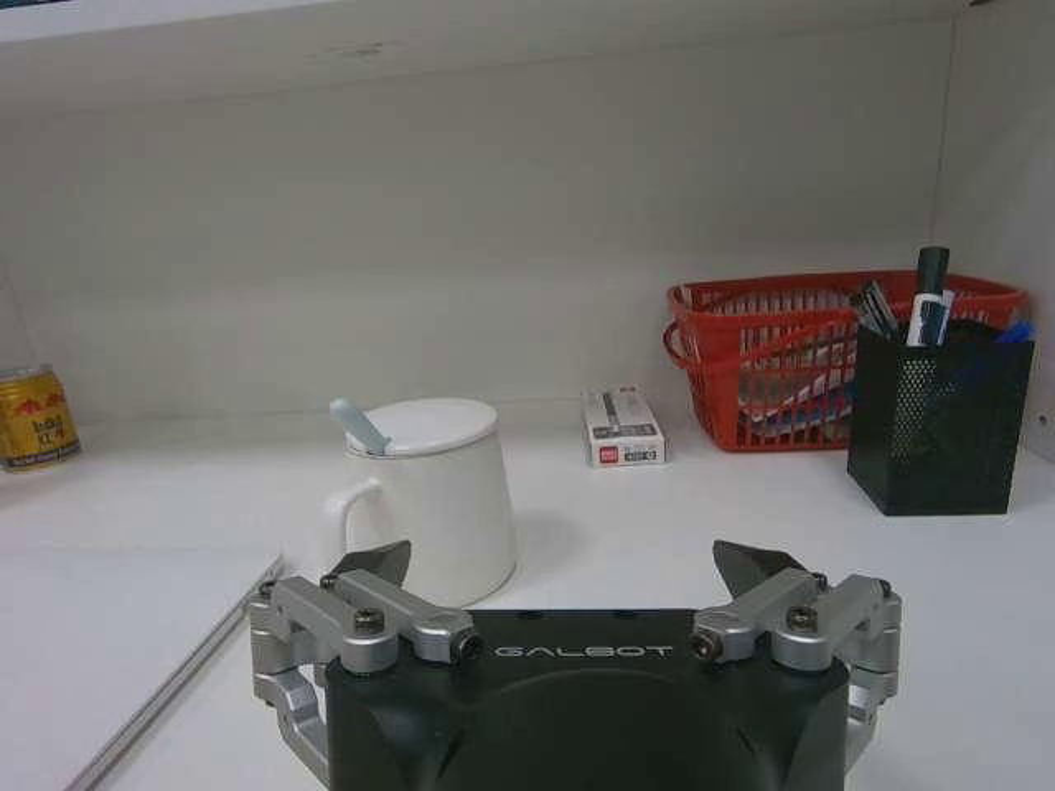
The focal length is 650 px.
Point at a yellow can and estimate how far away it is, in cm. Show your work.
Position in the image: (35, 416)
Edge pixels: (40, 365), (40, 465)
Apparent span = 465 - 365 = 100 px
Physical span ~ 9.5 cm
Depth = focal length * physical span / apparent span = 650 * 9.5 / 100 = 61.8 cm
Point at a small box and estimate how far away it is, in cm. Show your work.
Position in the image: (623, 430)
Edge pixels: (583, 429), (659, 424)
Apparent span = sqrt((659 - 583)**2 + (429 - 424)**2) = 76 px
Physical span ~ 6.2 cm
Depth = focal length * physical span / apparent span = 650 * 6.2 / 76 = 53.0 cm
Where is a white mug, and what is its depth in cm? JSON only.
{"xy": [427, 493], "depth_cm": 32.9}
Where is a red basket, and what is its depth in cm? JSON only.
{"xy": [792, 355], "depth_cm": 47.3}
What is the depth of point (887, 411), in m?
0.398
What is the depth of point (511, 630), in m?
0.135
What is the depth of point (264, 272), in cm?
67.8
